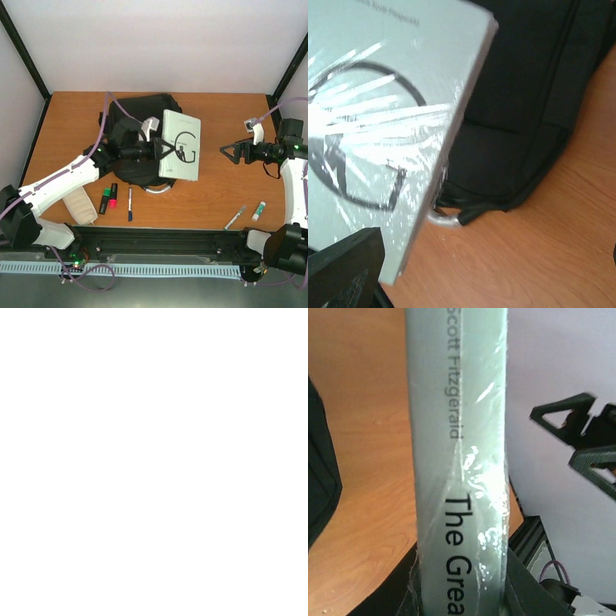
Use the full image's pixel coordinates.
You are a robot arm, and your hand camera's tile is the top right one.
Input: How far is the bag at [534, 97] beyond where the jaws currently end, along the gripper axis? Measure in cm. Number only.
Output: 29.1
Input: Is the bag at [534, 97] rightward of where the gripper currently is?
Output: Yes
